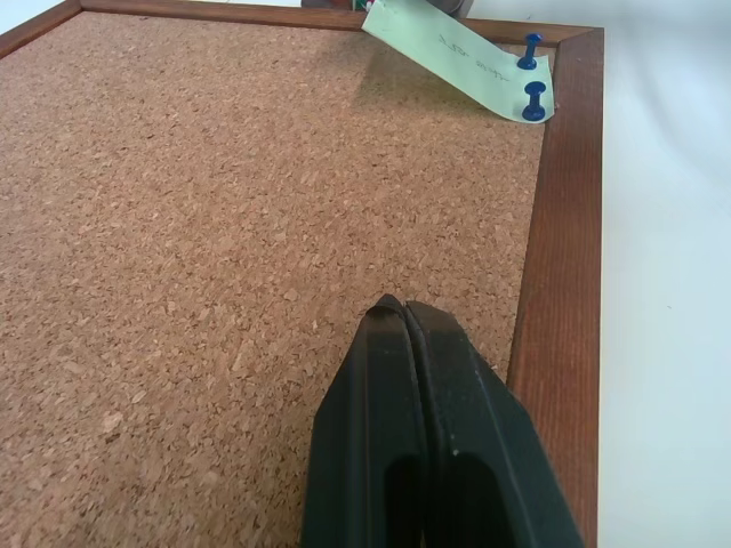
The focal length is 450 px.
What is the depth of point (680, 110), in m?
0.175
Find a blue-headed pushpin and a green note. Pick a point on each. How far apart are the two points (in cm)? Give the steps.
Blue-headed pushpin: at (533, 113), depth ≈ 15.7 cm
Green note: at (409, 25), depth ≈ 15.6 cm
Difference across the image ≈ 5.3 cm
Depth difference = 15.7 - 15.6 = 0.1 cm
Total distance = sqrt(difference across the image^2 + depth difference^2) = sqrt(5.3^2 + 0.1^2) = 5.3 cm
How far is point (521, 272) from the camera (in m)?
0.116
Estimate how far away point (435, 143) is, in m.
0.153
